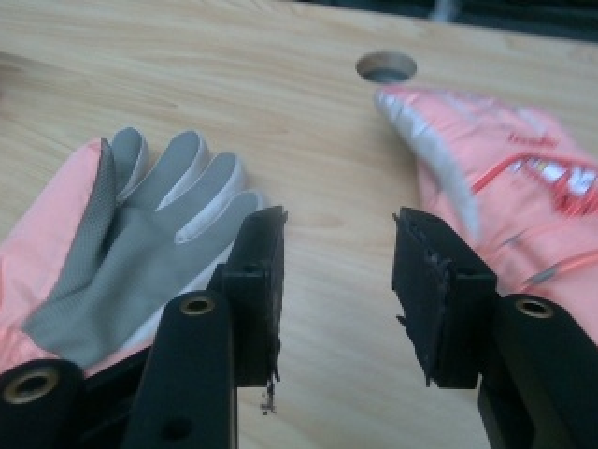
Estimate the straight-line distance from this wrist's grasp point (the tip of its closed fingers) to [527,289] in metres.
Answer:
0.100

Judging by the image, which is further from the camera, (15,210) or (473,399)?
(15,210)

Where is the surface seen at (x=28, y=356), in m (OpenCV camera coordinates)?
(-0.113, 0.055, 0.169)

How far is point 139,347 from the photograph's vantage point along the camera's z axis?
0.179 metres

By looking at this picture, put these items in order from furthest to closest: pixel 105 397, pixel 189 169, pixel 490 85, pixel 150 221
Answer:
pixel 490 85, pixel 189 169, pixel 150 221, pixel 105 397

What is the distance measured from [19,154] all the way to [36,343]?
197 mm

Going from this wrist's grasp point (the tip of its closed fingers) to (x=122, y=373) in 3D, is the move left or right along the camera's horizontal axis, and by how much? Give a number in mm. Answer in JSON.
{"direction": "left", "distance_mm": 37}

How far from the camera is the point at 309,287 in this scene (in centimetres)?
21.6

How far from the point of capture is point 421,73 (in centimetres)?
32.4

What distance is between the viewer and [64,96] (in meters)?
0.347

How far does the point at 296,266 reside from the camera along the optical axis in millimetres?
224

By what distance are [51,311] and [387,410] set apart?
0.499 feet

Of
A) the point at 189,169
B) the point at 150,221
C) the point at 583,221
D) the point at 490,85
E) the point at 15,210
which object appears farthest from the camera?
the point at 490,85

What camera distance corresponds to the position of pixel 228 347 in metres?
0.060

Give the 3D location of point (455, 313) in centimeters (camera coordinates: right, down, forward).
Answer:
(2.8, 1.6, 7.3)

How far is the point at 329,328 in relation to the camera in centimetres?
20.1

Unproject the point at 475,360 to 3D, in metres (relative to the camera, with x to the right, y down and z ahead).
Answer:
(0.033, 0.025, 0.076)

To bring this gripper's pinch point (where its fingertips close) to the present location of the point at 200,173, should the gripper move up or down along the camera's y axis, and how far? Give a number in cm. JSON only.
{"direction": "up", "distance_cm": 3.7}

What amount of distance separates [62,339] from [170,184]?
97 millimetres

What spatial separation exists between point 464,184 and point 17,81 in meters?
0.394

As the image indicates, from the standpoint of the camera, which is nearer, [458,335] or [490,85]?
[458,335]

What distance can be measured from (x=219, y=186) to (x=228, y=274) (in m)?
0.161

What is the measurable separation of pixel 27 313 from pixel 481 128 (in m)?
0.235

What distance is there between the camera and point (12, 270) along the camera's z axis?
185 mm

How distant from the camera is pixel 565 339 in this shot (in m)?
0.061

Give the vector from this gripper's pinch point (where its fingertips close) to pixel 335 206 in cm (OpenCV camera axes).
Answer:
(1.3, -1.7, 13.6)

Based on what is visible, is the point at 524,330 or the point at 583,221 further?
the point at 583,221
